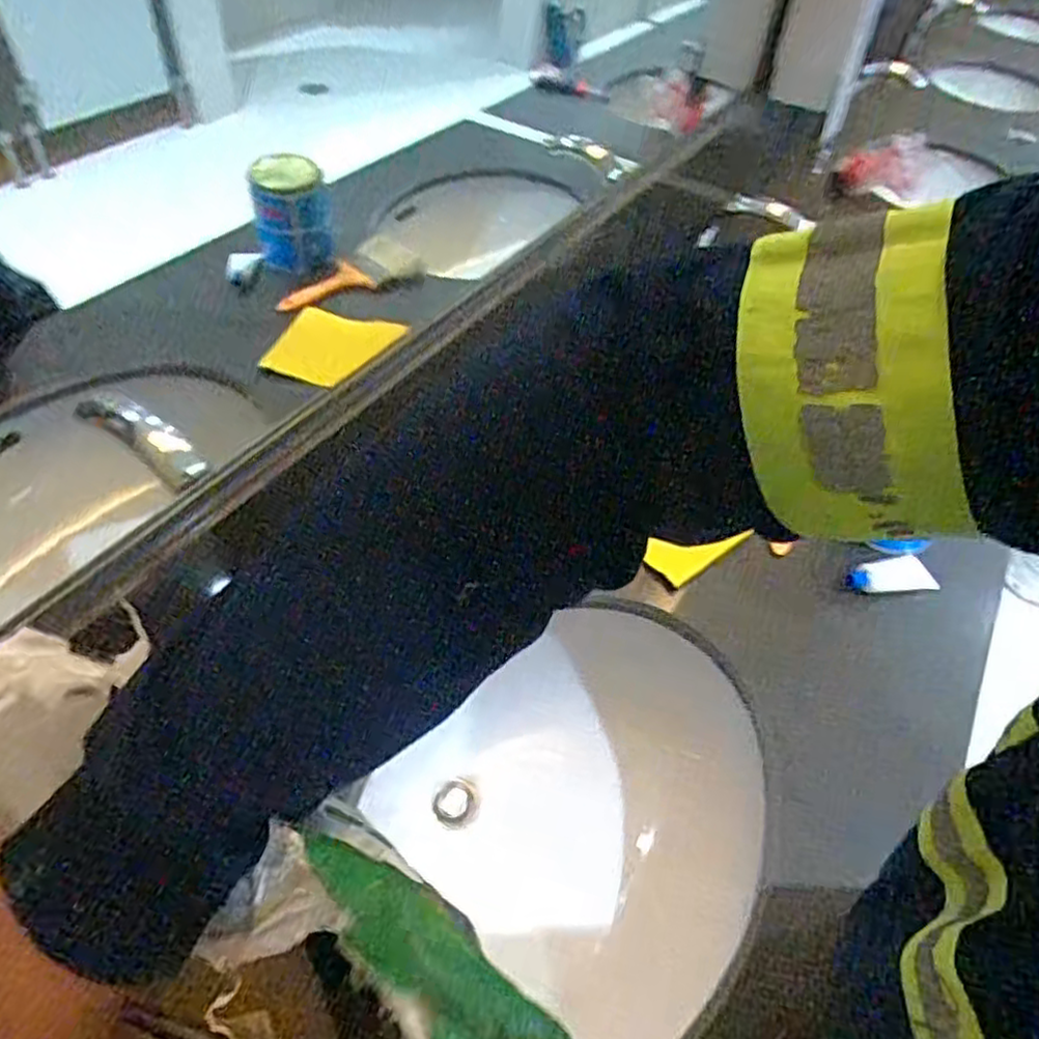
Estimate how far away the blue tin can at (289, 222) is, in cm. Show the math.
Endpoints: (281, 153), (300, 276)
Actual size ≈ 17.6 cm
Size in the image = √((300 - 281)² + (276 - 153)²) = 124 px
Focal length ≈ 720 px
Distance = focal length × actual size / size in the image = 720 × 17.6 / 124 = 102.2 cm
